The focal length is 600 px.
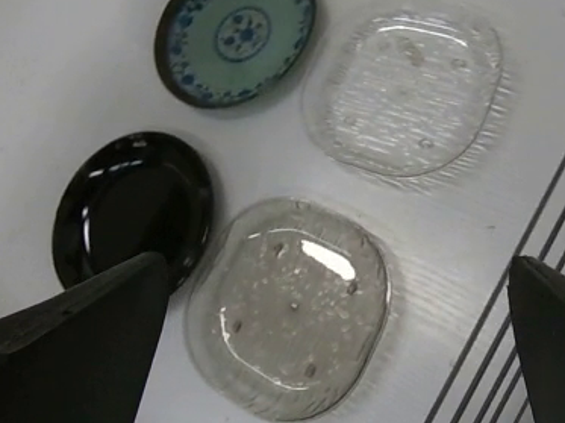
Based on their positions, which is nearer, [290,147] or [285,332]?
[285,332]

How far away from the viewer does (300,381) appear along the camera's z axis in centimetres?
40.7

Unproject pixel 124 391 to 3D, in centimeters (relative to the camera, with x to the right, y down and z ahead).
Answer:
(-3.2, 3.8, 13.0)

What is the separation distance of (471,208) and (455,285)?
0.053 m

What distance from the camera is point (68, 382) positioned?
0.350 feet

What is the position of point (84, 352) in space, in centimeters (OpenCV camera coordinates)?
(-3.5, 2.5, 11.2)

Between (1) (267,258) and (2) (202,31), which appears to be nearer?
(1) (267,258)

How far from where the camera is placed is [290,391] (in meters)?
0.408

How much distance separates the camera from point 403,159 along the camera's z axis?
1.371ft

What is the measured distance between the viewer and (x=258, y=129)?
47.7 centimetres

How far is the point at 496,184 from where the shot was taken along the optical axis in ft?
1.261

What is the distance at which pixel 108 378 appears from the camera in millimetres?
122

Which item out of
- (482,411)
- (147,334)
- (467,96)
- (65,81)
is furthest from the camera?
(65,81)

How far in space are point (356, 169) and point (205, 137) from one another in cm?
13.7

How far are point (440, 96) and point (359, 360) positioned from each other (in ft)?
0.635

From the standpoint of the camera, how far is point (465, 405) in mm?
337

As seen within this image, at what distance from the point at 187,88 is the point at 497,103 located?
0.256 metres
